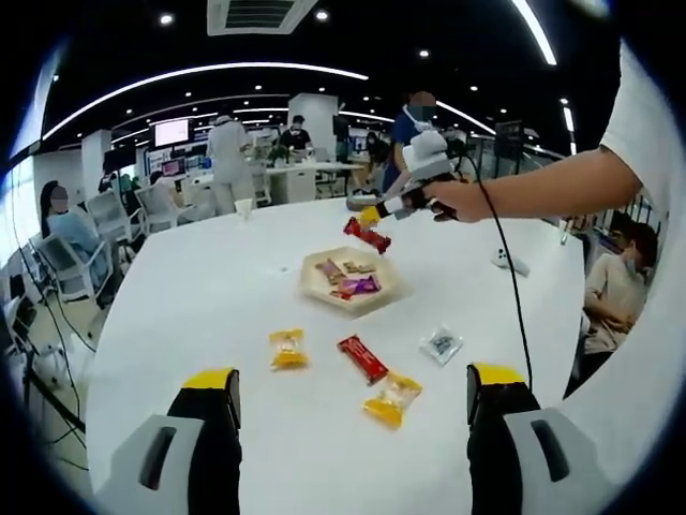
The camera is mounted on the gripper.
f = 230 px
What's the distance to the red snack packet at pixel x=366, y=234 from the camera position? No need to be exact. 42 cm
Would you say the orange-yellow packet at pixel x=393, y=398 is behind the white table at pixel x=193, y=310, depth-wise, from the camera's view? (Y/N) N
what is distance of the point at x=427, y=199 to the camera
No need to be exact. 33 cm
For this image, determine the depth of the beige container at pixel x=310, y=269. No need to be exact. 50 cm
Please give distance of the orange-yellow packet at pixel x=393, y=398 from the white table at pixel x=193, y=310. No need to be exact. 39 cm
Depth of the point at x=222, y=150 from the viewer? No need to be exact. 168 cm
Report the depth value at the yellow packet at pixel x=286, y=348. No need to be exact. 30 cm
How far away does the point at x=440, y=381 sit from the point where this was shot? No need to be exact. 27 cm
